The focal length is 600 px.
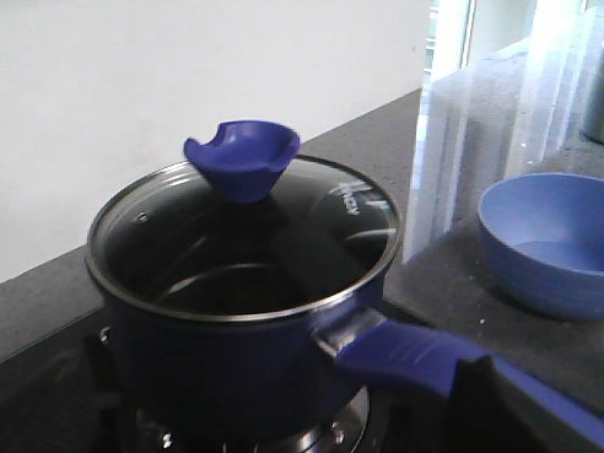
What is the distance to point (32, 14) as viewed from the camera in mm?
469

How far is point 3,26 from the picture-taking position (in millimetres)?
456

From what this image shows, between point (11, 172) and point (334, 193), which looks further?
point (11, 172)

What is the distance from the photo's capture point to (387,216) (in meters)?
0.335

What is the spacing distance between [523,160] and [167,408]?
0.567m

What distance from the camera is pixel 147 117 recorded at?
58.3 centimetres

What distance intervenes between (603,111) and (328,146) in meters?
0.325

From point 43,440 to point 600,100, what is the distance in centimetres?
78.1

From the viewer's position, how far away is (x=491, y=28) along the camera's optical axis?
1.764 metres

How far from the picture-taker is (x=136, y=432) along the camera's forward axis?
1.272ft

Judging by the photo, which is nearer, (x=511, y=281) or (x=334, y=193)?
(x=334, y=193)

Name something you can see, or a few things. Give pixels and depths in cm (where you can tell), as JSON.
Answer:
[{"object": "glass lid", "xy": [244, 244]}, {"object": "pot", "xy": [237, 349], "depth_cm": 27.6}]

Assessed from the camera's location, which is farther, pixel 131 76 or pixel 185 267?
pixel 131 76

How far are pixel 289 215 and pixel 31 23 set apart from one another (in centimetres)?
29.4

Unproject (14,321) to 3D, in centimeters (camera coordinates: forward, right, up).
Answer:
(49.0, -23.6, -7.8)

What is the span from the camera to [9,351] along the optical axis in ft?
1.516

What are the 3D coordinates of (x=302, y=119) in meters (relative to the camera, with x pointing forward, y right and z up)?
(0.761, 0.001, 0.134)

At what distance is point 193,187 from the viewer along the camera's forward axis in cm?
36.8
